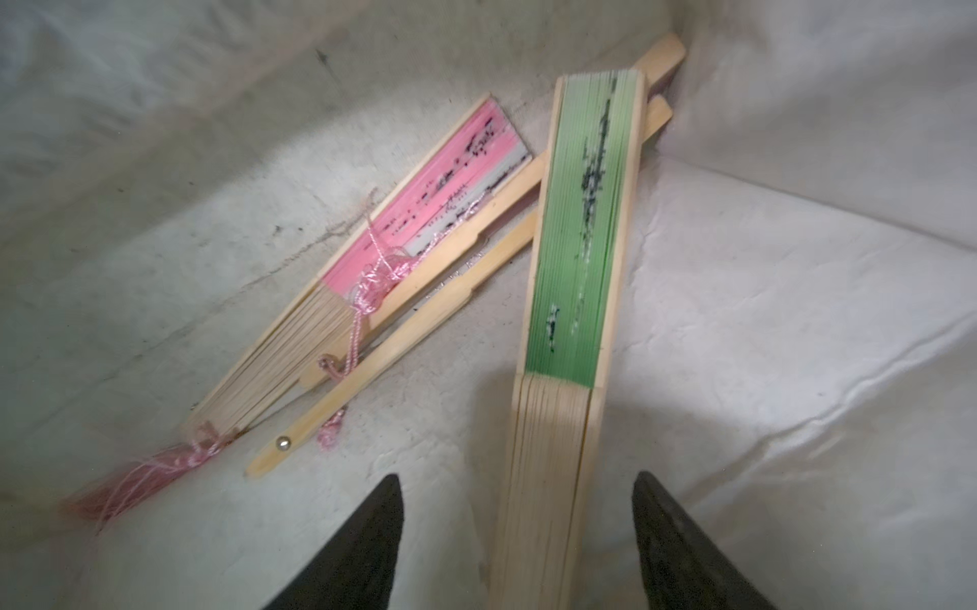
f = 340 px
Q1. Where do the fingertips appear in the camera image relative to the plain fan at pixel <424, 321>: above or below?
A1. below

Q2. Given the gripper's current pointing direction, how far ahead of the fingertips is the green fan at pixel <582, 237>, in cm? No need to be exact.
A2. 3 centimeters

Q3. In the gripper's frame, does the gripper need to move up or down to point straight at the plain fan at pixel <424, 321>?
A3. up

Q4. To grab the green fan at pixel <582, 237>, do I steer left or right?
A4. right

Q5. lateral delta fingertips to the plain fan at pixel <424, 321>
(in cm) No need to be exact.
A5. 3 centimeters to the left

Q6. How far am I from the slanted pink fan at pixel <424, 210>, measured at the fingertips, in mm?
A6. 86 millimeters

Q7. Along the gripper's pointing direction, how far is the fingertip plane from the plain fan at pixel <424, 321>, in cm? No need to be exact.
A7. 4 centimeters

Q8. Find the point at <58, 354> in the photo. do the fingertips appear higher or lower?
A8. lower

